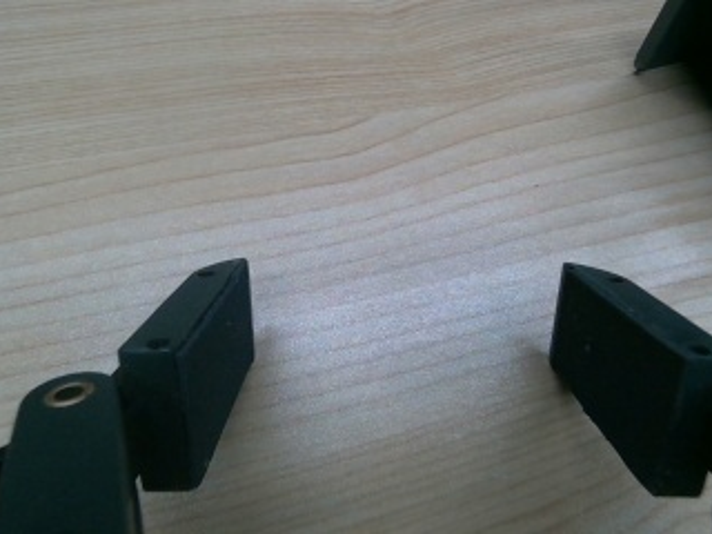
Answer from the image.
sensor-to-pixel (439, 190) distance	133 millimetres.
which nearer pixel (657, 441) vs pixel (530, 439)	Pixel (657, 441).
true distance pixel (566, 321) to pixel (635, 379)	20 millimetres.
